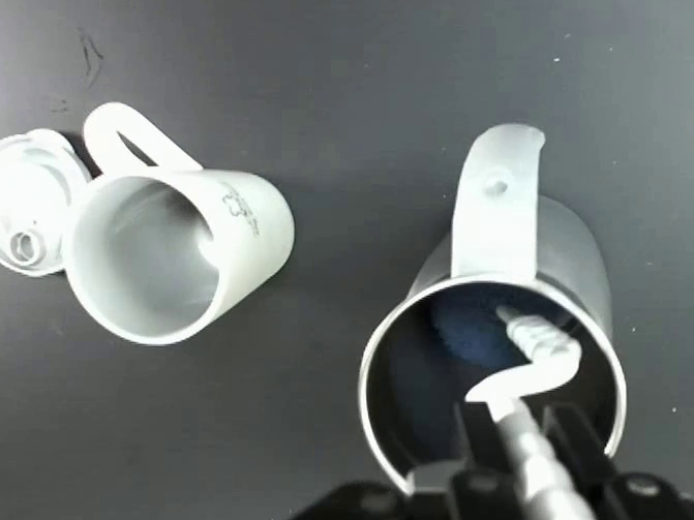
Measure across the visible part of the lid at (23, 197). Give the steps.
Real span ≈ 9.2 cm
Opposite edges: (3, 263), (45, 129)
Span in pixels = √((45 − 3)² + (263 − 129)²) = 140 px
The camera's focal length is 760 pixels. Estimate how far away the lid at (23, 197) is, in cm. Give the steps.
Distance = focal length × real span ÷ span in pixels = 760 × 9.2 ÷ 140 = 49.9 cm
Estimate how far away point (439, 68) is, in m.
0.430
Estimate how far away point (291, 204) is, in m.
0.472
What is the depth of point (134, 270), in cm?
41.6
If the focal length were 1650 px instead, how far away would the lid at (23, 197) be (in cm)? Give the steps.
Distance = focal length × real span ÷ span in pixels = 1650 × 9.2 ÷ 140 = 108.4 cm
